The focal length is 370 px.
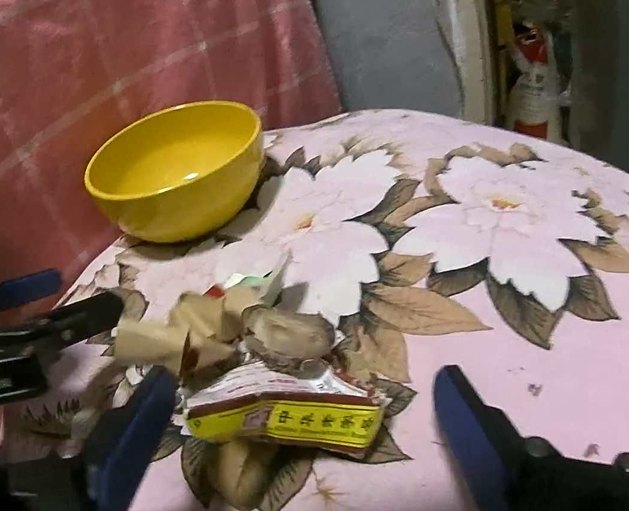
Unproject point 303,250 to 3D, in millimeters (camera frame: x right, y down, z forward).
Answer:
(-6, -3, 213)

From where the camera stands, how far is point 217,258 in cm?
22.9

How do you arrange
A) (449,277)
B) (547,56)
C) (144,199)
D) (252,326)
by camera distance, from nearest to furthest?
(252,326) < (449,277) < (144,199) < (547,56)

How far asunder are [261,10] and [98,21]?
0.210m

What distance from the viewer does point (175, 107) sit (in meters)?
0.288

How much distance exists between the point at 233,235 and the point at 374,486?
0.183 meters

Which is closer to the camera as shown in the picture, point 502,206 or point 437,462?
point 437,462

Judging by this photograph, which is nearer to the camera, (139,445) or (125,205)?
(139,445)

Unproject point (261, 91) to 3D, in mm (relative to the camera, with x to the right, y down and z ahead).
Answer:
(-61, -195, 403)

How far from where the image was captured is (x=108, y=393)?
0.496 feet

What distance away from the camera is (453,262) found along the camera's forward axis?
0.550ft

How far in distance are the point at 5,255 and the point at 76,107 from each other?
0.126m

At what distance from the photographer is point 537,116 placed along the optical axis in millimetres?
1157

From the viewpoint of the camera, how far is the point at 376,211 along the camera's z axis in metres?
0.209

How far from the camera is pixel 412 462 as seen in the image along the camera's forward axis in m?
0.112

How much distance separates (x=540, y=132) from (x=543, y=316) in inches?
55.83

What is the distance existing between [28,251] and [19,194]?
4.5cm

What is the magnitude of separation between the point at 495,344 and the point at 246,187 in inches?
7.16

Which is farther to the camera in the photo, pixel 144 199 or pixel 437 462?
pixel 144 199

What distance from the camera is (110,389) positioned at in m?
0.154

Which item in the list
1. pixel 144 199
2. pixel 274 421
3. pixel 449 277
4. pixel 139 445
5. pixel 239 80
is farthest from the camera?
pixel 239 80

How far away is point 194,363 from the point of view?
0.118m

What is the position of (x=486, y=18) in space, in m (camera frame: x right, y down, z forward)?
(0.279, -0.383, 0.452)
